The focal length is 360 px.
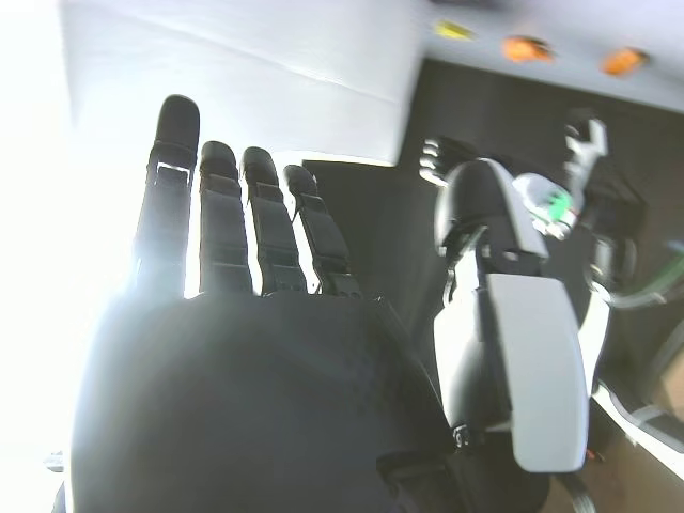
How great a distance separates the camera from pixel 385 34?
0.35 m

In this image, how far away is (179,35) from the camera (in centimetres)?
20.6

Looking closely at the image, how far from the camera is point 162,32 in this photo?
19.9 centimetres

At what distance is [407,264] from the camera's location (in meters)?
1.02

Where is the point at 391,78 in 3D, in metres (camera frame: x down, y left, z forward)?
(-0.223, -0.042, 0.386)

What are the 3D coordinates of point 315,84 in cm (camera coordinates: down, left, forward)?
(-17.3, 3.3, 31.1)

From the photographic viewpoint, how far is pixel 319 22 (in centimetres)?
28.4

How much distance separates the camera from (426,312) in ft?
3.61

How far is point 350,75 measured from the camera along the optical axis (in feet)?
1.10

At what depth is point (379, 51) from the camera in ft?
1.16

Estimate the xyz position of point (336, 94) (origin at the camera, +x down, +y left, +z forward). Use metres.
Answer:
(-0.177, 0.016, 0.334)

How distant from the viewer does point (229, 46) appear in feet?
0.77
